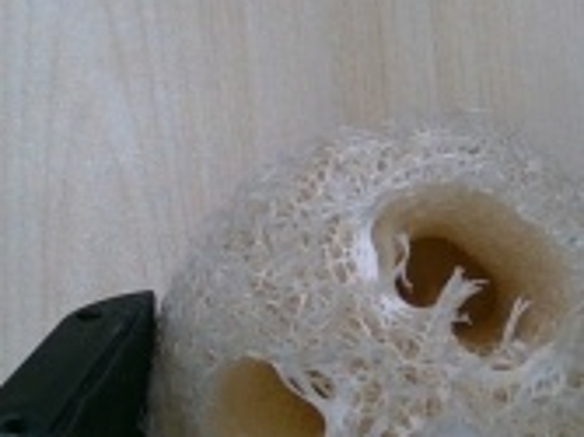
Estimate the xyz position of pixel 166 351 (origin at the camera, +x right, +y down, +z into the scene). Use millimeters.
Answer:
(-15, 16, 89)

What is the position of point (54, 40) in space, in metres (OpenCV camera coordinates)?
(-0.054, -0.041, 0.180)

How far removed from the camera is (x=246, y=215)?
8.6 cm

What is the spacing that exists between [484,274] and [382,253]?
0.012 metres

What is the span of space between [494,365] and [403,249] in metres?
0.016

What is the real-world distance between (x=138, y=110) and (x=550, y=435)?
0.126m

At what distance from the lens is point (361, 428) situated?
0.077 meters

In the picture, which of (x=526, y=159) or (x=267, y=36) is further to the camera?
(x=267, y=36)

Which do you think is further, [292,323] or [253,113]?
[253,113]

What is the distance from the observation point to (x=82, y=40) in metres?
0.180

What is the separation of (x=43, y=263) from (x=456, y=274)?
0.117 meters

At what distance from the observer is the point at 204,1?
178mm

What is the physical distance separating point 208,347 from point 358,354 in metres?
0.017

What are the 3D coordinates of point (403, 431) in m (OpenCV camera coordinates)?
(0.012, 0.022, 0.076)

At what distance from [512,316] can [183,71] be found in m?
0.116

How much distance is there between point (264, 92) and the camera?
174 mm

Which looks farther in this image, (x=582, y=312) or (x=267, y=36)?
(x=267, y=36)

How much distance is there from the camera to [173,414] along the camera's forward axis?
8.6 cm

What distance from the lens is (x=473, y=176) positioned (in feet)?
0.273

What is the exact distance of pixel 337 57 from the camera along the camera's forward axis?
6.81 inches

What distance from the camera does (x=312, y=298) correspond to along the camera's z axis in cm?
8.1
